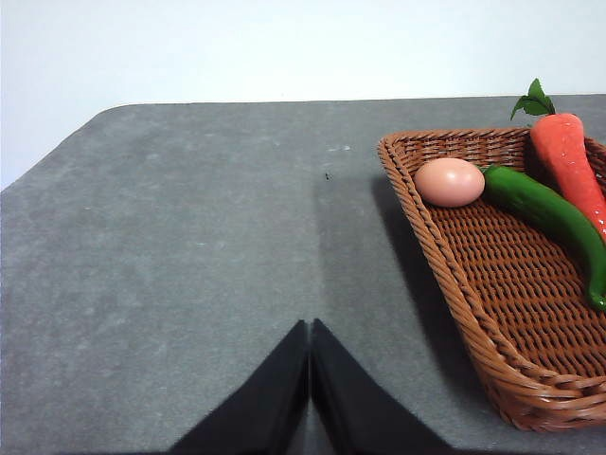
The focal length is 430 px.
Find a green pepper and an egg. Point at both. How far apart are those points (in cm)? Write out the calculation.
Green pepper: pixel (509, 189), depth ≈ 37.0 cm
Egg: pixel (447, 182), depth ≈ 37.6 cm
Gap across the image ≈ 5.2 cm
Depth gap = 37.6 - 37.0 = 0.6 cm
Distance = √(gap across the image² + depth gap²) = √(5.2² + 0.6²) = 5.2 cm
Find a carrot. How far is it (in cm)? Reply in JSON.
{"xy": [556, 135], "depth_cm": 37.5}
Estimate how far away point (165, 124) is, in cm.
64.0
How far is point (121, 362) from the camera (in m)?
0.268
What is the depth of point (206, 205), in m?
0.431
